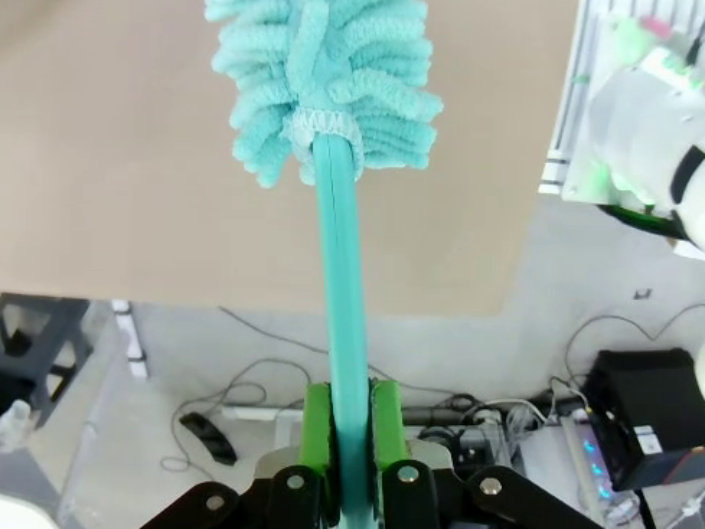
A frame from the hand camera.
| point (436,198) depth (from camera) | 47.1 cm |
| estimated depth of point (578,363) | 189.7 cm |
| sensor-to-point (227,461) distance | 220.1 cm |
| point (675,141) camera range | 42.1 cm |
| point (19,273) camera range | 50.5 cm |
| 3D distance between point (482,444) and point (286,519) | 204.1 cm |
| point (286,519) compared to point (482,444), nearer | Point (286,519) |
